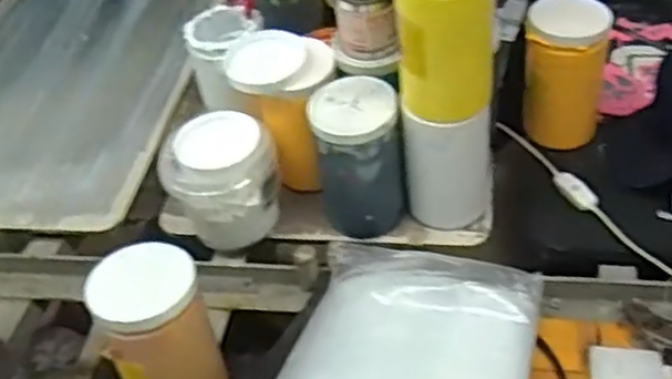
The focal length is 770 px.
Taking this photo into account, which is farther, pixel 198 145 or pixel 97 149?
pixel 97 149

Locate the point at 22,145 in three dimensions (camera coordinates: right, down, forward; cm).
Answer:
(-43.5, -6.2, 111.0)

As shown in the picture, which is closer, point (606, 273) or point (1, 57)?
point (606, 273)

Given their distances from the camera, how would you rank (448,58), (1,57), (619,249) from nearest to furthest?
(448,58) < (619,249) < (1,57)

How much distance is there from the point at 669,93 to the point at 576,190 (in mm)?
157

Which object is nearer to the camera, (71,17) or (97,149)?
(97,149)

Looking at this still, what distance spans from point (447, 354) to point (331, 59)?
354 millimetres

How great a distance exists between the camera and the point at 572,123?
93.0 cm

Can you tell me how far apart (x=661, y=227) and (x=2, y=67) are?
3.310 feet

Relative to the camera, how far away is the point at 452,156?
0.820m

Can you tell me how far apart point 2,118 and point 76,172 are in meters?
0.195

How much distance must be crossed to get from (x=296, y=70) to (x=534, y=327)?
14.80 inches

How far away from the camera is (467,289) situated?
796 mm

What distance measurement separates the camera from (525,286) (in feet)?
2.644

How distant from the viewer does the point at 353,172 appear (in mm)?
845

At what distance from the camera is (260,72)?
0.858 m

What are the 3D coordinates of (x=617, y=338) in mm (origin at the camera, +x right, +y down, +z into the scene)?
(294, 156, 797)

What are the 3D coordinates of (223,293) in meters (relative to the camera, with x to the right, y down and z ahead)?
(-0.130, 0.119, 0.913)

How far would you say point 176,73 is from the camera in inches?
46.53

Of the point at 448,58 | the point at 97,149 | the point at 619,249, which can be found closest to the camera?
the point at 448,58

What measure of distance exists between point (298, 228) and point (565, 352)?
0.341m

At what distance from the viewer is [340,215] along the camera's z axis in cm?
89.8

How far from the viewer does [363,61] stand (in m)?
0.870
